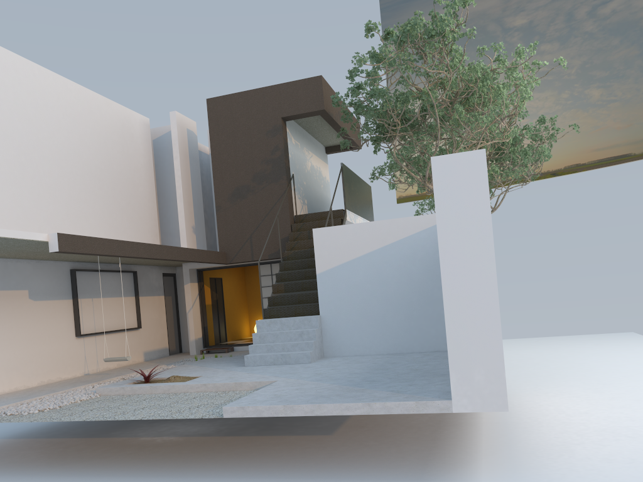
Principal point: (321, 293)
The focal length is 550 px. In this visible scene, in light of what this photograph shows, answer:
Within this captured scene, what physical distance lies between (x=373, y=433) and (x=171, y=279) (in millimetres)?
8434

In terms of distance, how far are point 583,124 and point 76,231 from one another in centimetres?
1754

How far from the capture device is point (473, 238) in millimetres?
5003

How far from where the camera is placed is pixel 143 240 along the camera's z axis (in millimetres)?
12852

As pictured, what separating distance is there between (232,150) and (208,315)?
408cm

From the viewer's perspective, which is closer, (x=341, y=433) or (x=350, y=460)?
(x=350, y=460)

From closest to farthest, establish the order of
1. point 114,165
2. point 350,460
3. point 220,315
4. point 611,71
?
point 350,460 < point 114,165 < point 220,315 < point 611,71

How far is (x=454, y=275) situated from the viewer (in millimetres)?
5057

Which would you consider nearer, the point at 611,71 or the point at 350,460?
the point at 350,460

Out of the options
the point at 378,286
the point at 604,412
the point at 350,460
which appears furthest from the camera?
the point at 378,286

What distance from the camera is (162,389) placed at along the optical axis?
7.81m

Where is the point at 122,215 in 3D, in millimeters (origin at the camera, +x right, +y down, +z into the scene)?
(-4374, -1708, 12164)

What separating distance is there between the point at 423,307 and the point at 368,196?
624cm

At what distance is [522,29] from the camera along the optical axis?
21.0 metres

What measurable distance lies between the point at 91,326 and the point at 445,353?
6.85 metres

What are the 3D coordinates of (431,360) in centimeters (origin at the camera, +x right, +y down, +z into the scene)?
(159, 97, 797)

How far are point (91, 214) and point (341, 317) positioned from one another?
18.5ft

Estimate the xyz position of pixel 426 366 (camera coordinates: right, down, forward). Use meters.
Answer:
(1.41, 0.98, 7.45)

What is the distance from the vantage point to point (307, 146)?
13793 mm

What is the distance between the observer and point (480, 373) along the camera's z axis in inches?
197

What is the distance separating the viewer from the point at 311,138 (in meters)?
14.1

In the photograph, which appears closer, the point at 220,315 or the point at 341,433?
the point at 341,433

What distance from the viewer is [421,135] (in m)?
11.0
